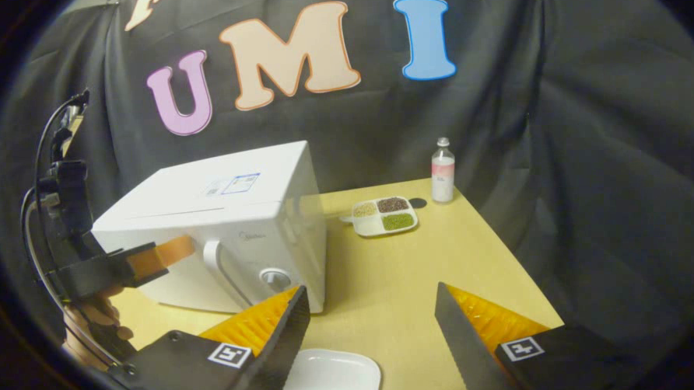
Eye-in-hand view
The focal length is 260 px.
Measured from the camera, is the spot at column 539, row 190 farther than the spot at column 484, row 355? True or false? True.
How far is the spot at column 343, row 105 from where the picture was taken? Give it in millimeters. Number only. 636
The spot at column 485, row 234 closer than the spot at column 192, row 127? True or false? True.
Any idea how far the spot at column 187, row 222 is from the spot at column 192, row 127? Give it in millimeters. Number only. 556
